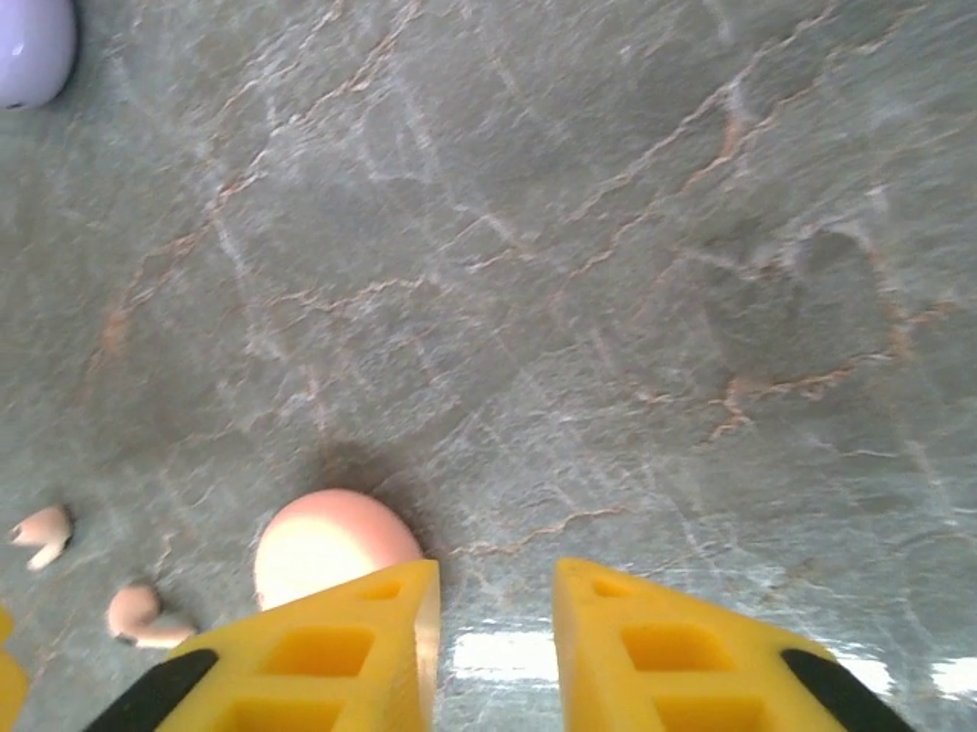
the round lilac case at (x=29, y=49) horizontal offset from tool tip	Left by 0.14 meters
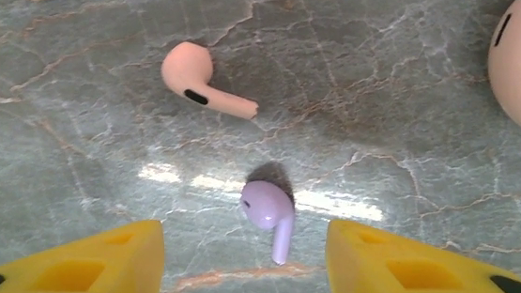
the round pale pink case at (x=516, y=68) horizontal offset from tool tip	Right by 0.07 meters
